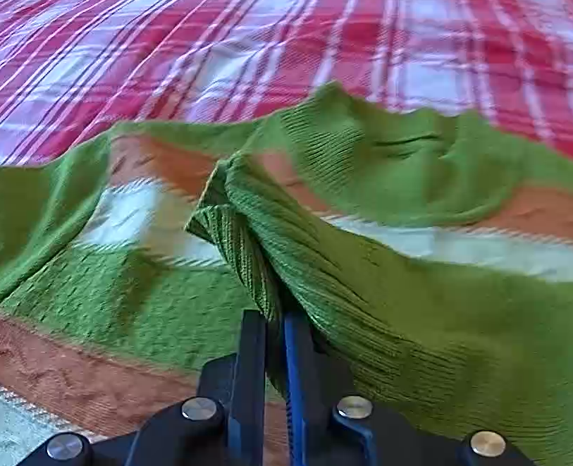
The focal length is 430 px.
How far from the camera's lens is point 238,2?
1.368 feet

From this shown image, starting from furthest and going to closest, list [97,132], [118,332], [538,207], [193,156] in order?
[97,132] → [193,156] → [538,207] → [118,332]

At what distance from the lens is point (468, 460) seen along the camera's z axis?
6.5cm

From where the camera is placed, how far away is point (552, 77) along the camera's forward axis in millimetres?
293

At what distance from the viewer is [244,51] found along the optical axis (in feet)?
1.10

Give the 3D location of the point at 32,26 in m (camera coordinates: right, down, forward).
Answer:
(-0.334, -0.271, 0.452)

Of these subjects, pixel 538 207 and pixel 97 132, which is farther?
pixel 97 132

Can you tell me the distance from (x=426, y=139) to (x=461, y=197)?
0.05m

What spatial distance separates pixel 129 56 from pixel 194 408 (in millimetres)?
357

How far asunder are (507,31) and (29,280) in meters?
0.44

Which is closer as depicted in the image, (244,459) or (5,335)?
(244,459)

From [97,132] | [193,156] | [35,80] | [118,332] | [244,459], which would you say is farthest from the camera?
[35,80]

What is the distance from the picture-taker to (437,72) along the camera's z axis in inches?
11.74

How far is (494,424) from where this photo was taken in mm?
128

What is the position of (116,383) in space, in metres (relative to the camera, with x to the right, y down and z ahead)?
(-0.065, 0.059, 0.151)

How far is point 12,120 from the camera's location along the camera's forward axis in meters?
0.30

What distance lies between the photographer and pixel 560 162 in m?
0.22

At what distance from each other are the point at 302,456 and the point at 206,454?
1.7 centimetres

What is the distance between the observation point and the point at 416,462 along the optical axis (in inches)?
2.54

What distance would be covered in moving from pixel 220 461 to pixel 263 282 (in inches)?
2.43

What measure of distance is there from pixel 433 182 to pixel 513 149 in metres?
0.07

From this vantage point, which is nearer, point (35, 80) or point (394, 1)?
point (35, 80)

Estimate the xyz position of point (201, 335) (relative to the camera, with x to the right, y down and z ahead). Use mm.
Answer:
(-33, 40, 163)
